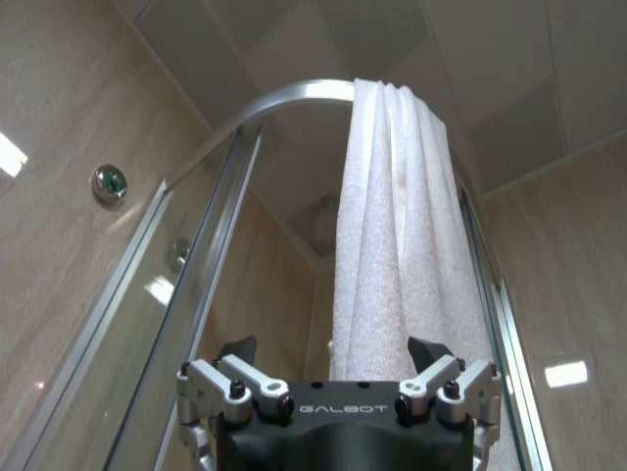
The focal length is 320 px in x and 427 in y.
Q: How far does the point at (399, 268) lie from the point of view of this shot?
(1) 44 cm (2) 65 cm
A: (1) 44 cm
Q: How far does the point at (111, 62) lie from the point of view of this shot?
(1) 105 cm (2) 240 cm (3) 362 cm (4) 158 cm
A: (1) 105 cm
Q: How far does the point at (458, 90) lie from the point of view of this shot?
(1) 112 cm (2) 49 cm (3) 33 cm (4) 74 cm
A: (1) 112 cm
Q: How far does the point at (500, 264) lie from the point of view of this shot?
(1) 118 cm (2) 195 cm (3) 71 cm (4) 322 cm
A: (1) 118 cm
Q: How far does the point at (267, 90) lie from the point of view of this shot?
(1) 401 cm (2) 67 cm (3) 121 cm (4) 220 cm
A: (3) 121 cm
